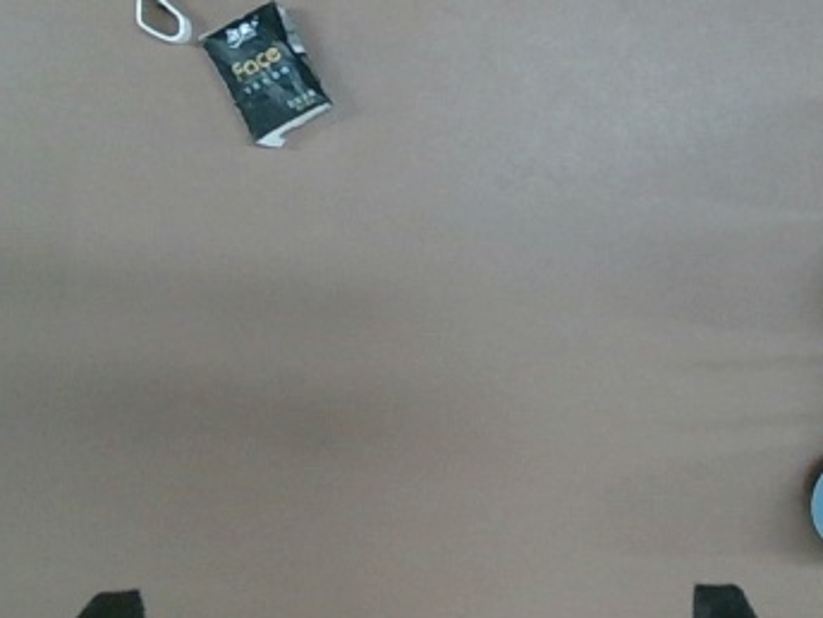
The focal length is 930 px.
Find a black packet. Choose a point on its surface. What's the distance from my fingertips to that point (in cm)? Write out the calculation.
Where the fingertips would meet: at (421, 604), depth ~ 16.4 cm
Black packet: at (254, 53), depth ~ 57.3 cm
Ahead = object depth - fingertip depth = 57.3 - 16.4 = 40.9 cm
Right of the fingertips ~ -13.0 cm
Down from the fingertips ~ -19.2 cm
Straight-line distance = sqrt(ahead**2 + right**2 + down**2) = sqrt(40.9**2 + (-13.0)**2 + (-19.2)**2) = 47.0 cm
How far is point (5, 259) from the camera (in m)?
0.610
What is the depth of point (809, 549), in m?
0.640
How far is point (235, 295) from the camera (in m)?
0.615
